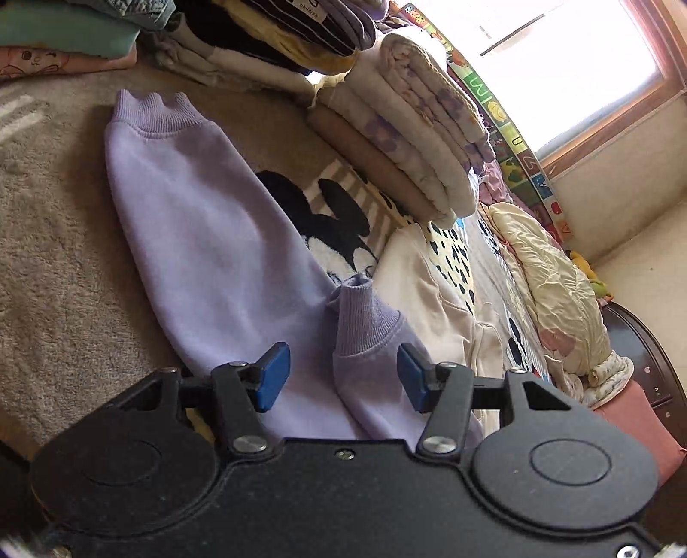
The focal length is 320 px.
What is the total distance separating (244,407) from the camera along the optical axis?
0.242 ft

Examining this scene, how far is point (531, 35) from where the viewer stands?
1.205 m

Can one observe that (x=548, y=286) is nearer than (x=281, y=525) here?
No

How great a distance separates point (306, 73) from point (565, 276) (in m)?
1.172

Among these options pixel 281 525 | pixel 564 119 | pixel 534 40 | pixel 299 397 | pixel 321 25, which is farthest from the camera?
pixel 564 119

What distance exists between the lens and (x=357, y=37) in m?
0.291

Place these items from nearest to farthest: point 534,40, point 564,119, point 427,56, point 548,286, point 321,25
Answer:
point 321,25 → point 427,56 → point 548,286 → point 534,40 → point 564,119

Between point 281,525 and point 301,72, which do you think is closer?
point 281,525

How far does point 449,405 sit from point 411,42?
1.298ft

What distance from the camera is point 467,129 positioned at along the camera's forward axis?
38.7cm

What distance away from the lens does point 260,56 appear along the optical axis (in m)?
0.290

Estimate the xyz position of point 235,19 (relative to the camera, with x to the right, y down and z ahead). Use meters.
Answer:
(-0.111, -0.260, 0.230)

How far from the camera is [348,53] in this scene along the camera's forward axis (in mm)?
325

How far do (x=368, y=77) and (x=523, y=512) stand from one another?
407 mm

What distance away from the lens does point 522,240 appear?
1122 mm

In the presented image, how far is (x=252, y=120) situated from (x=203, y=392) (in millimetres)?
285

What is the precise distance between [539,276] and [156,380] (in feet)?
4.008

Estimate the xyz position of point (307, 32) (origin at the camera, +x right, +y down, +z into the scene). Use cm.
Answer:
(-4.2, -27.1, 27.8)

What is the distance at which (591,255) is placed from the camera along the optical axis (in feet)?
5.647

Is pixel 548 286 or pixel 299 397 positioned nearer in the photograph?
pixel 299 397

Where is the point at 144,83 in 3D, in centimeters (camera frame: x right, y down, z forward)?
(-16.6, -15.9, 18.9)

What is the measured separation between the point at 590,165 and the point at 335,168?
1.912m

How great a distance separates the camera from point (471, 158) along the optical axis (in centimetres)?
42.2
